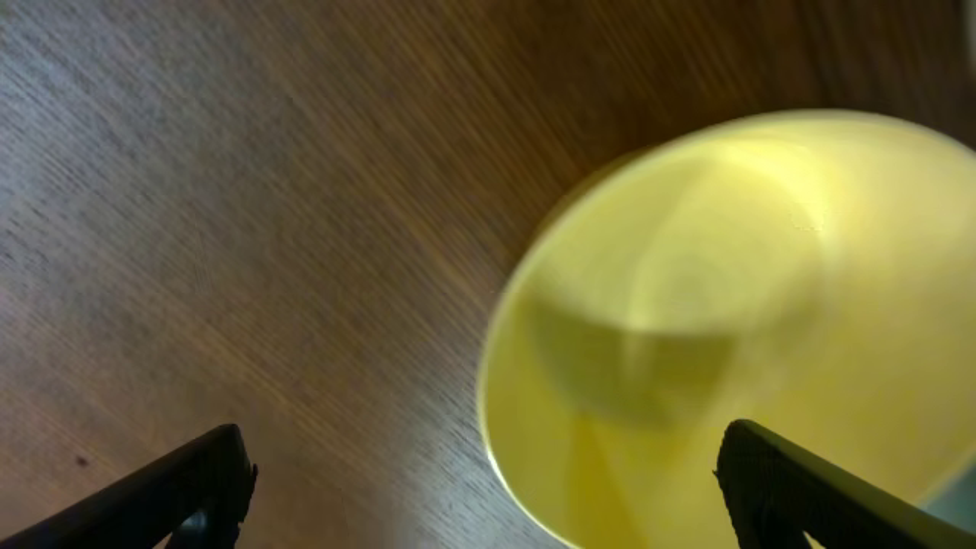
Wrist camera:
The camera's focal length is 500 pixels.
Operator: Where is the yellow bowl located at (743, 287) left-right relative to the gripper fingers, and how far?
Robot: 7.8 cm right.
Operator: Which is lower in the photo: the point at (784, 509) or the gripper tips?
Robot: The point at (784, 509).
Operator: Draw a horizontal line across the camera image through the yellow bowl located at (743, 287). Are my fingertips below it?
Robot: Yes.
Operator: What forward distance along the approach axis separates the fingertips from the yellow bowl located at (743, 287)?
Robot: Roughly 6.3 cm.
